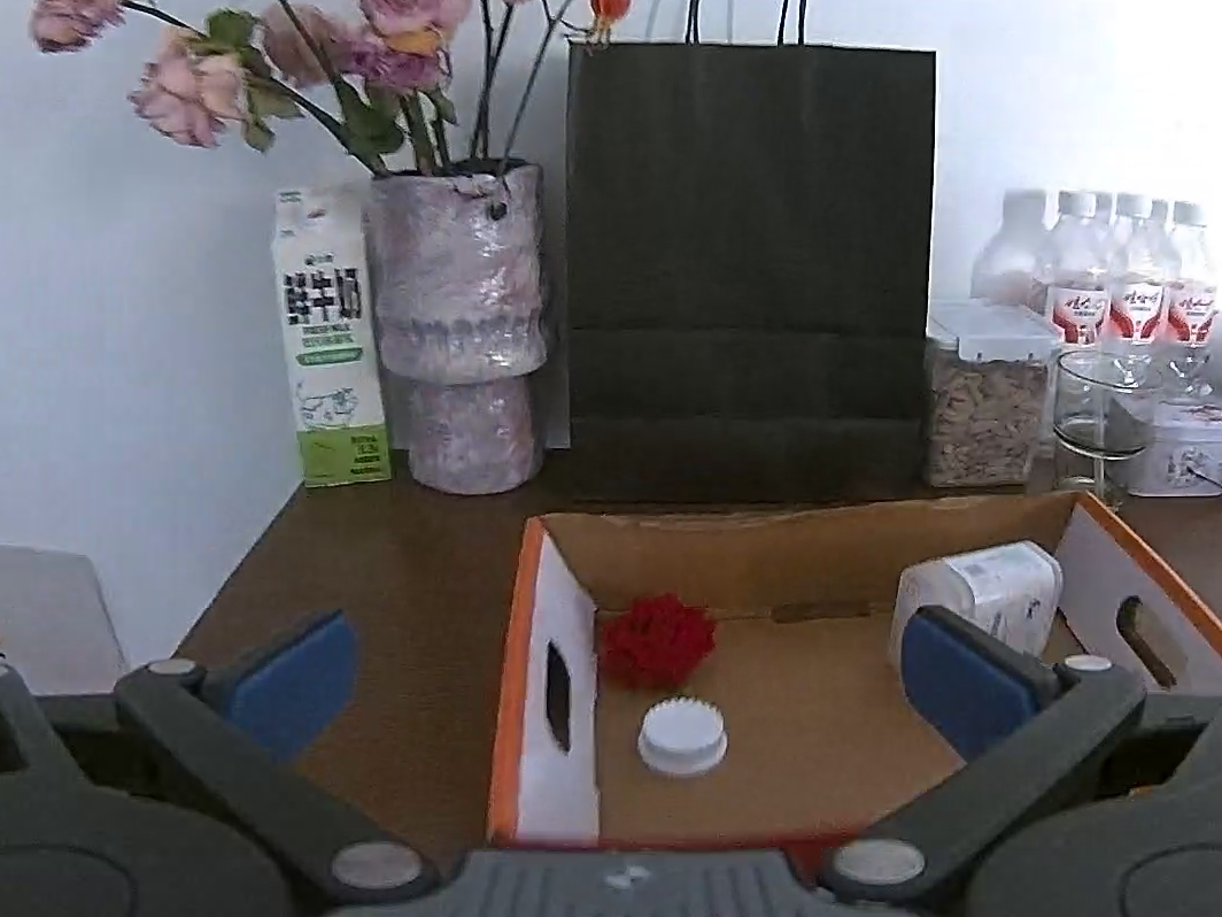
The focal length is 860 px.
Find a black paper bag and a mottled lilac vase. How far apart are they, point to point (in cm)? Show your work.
Black paper bag: pixel (749, 191), depth ≈ 56.4 cm
Mottled lilac vase: pixel (455, 247), depth ≈ 56.4 cm
Difference in the image plane ≈ 20.2 cm
Depth difference = 56.4 - 56.4 = 0.0 cm
Total distance = √(difference in the image plane² + depth difference²) = √(20.2² + 0.0²) = 20.2 cm
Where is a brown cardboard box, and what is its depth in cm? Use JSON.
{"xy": [825, 740], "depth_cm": 38.4}
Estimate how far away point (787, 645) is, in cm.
45.7
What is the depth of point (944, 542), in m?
0.471
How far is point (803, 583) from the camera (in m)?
0.477
